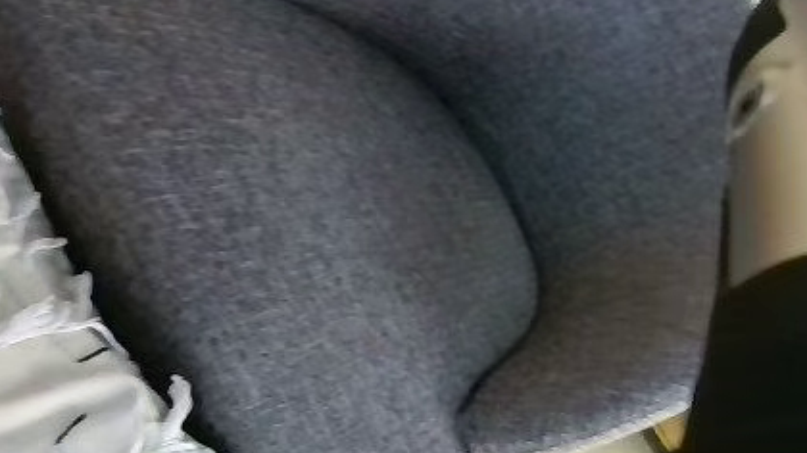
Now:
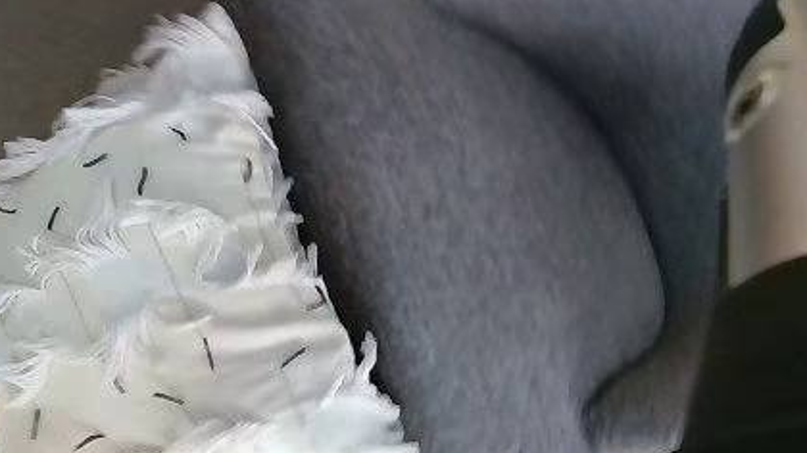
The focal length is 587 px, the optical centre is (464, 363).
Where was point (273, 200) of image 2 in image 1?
[12, 227]
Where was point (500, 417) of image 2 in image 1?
[353, 446]
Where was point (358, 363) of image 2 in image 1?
[164, 417]
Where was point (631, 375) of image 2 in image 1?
[504, 370]
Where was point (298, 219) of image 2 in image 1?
[57, 244]
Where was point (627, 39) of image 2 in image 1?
[458, 4]
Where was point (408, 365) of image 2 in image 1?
[227, 406]
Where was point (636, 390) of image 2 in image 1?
[508, 388]
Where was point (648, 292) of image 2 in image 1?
[518, 275]
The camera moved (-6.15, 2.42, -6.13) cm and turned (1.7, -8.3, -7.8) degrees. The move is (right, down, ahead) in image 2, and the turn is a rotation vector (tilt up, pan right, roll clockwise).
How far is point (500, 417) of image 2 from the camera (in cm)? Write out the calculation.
Same point in image 1: (353, 446)
Lens distortion: small
With the camera's turn undone = (353, 446) rotated by (-1.7, 8.3, 7.8) degrees = (428, 452)
Disparity in x = 428 - 500 = -72 px
Pixels from centre = 428 - 464 = -36 px
Depth = (focal length * move right - pixels from centre * move ahead) / disparity = (587 * (-6.15) - (-36) * (-6.13)) / (-72) = (-3610.05 - 220.68) / (-72) = -3830.73 / (-72) = 53.2 cm
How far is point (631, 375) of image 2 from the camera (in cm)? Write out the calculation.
Same point in image 1: (504, 370)
Lens distortion: small
With the camera's turn undone = (504, 370) rotated by (-1.7, 8.3, 7.8) degrees = (588, 399)
Disparity in x = 588 - 631 = -43 px
Pixels from centre = 588 - 464 = 124 px
Depth = (focal length * move right - pixels from centre * move ahead) / disparity = (587 * (-6.15) - 124 * (-6.13)) / (-43) = (-3610.05 - (-760.12)) / (-43) = -2849.93 / (-43) = 66.3 cm
